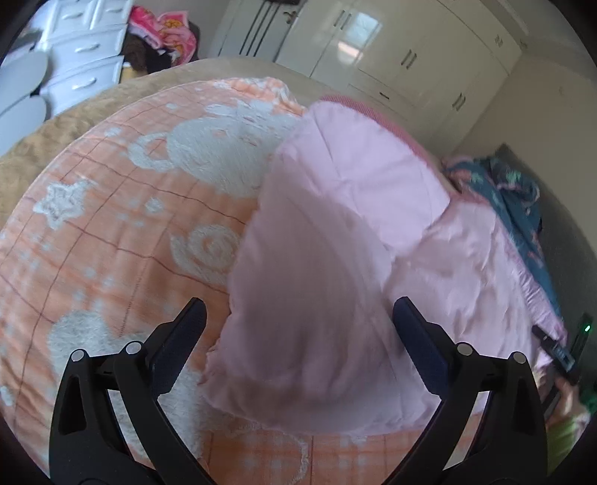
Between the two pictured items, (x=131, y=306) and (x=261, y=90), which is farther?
(x=261, y=90)

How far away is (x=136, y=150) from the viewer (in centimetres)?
20.9

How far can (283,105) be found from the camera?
0.496 metres

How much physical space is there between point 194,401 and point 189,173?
8.77 inches

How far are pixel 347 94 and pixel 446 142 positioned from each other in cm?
140.1

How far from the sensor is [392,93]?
200.4cm

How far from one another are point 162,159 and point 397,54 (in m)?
2.617

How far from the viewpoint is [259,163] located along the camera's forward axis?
30.7 centimetres

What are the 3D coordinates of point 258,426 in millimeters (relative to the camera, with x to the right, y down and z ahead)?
(-26, 125, 112)

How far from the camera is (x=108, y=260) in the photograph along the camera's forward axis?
0.132 m

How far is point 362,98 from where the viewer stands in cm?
211.1

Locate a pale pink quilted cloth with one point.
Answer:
(335, 231)

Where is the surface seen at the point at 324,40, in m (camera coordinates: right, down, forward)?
(0.260, -1.994, 1.676)

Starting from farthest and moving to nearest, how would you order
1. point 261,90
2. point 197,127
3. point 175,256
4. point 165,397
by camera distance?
point 261,90, point 197,127, point 175,256, point 165,397

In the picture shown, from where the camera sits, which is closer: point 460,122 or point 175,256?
point 175,256

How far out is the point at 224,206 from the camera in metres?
0.228

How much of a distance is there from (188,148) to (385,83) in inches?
99.35

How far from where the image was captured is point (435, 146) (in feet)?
7.712
